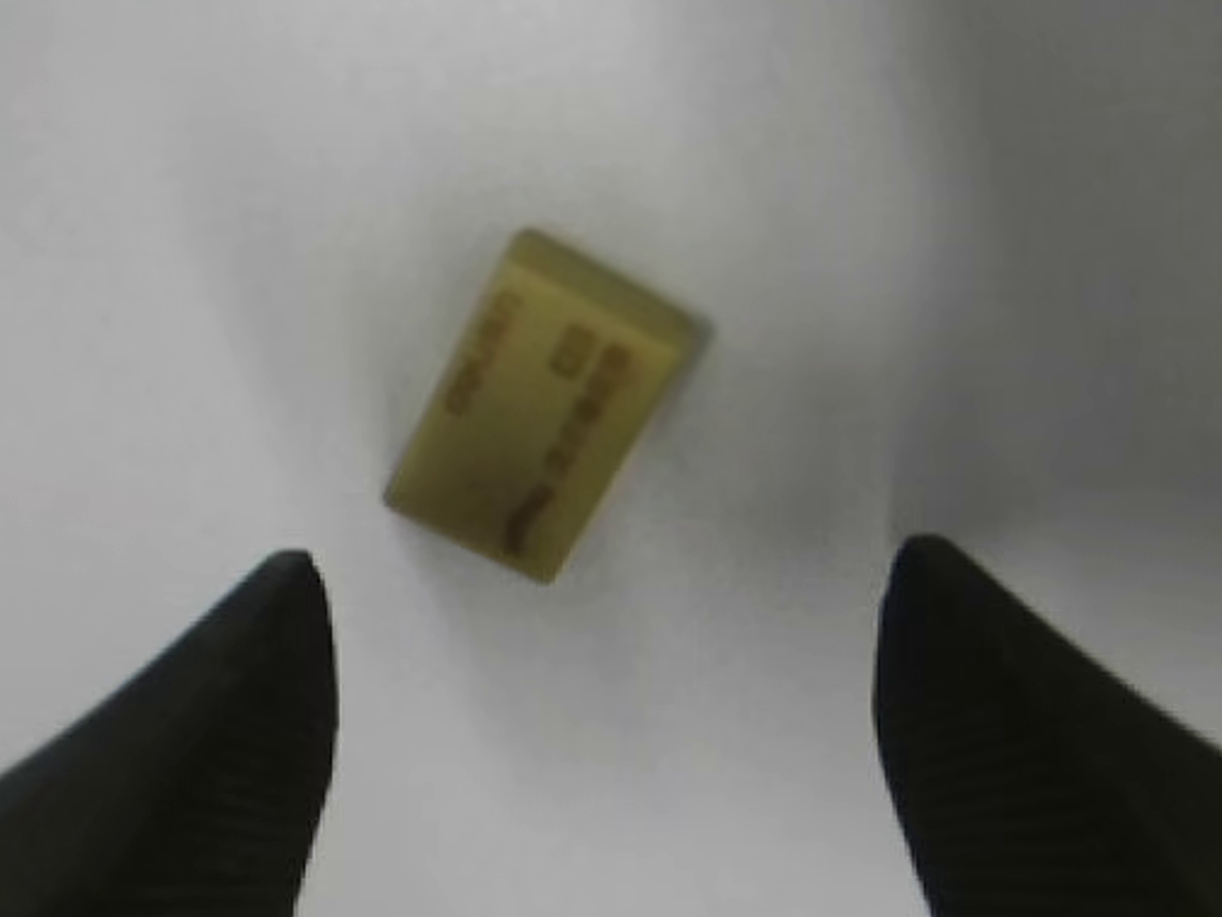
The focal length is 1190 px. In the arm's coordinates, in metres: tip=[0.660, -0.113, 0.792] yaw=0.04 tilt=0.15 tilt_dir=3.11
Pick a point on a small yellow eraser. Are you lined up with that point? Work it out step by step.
Small yellow eraser: at (546, 399)
Going straight down, the gripper lands at: (620, 591)
Gap right in the image ≈ -0.007 m
Gap up in the image ≈ 0.023 m
Image right, in the arm's axes = (cos(yaw), sin(yaw)) = (cos(0.04), sin(0.04)) = (0.999, 0.040)
Image up, in the arm's axes = (-sin(yaw), cos(yaw)) = (-0.040, 0.999)
Move = gap right · image right + gap up · image up = -0.007 · (0.999, 0.040) + 0.023 · (-0.040, 0.999) = (-0.008, 0.023) m
Goal = tip + move = (0.660, -0.113) + (-0.008, 0.023) = (0.652, -0.090) m
Distance to move = √((-0.008)² + 0.023²) = 0.024 m
Lined up (within 0.02 m)? 0.024 ≥ 0.02, so no
